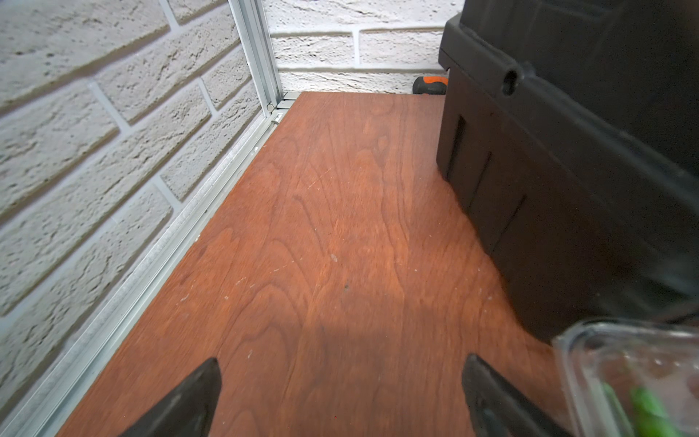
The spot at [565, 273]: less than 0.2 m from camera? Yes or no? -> yes
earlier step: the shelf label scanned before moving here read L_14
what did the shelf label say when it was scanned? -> L_14
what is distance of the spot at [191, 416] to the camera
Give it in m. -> Approximately 0.076 m.
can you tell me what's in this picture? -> a reddish-brown wood-grain surface beside white brick-patterned walls, with a big black plastic case on the right, a clear container with something green in it in the near corner, and a black and orange handle at the back.
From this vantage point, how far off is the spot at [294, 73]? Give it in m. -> I'd estimate 0.418 m.
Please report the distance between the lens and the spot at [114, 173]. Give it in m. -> 0.224 m, roughly.
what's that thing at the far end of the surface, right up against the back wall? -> it looks like the end of a black and orange tool handle.
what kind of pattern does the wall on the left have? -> a white, rough brick pattern
